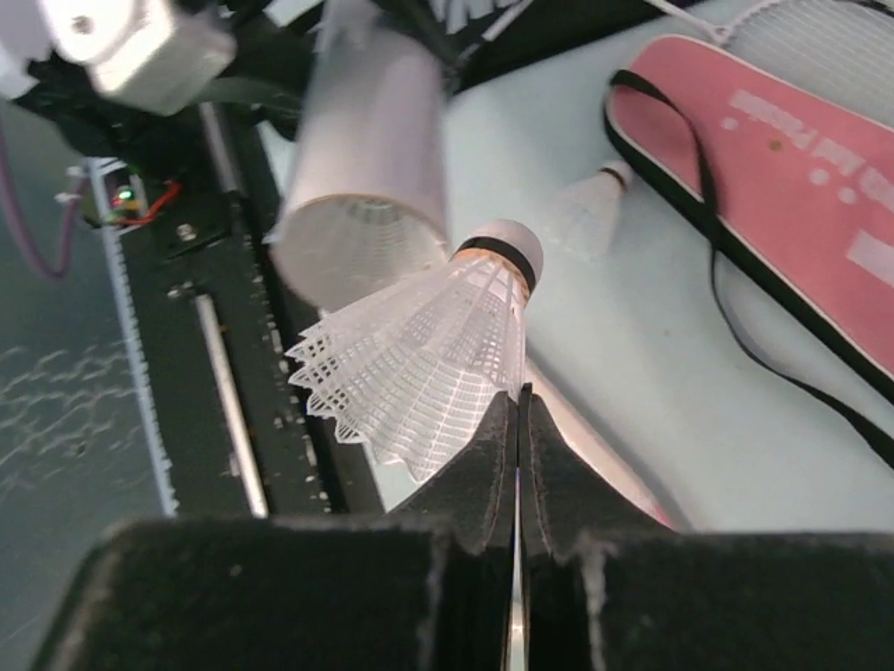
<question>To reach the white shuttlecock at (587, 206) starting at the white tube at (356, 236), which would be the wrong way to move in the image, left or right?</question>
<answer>left</answer>
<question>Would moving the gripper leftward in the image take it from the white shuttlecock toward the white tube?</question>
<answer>yes</answer>
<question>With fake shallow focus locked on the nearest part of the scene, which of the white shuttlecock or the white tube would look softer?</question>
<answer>the white shuttlecock</answer>
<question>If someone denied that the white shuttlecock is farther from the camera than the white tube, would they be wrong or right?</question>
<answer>wrong</answer>
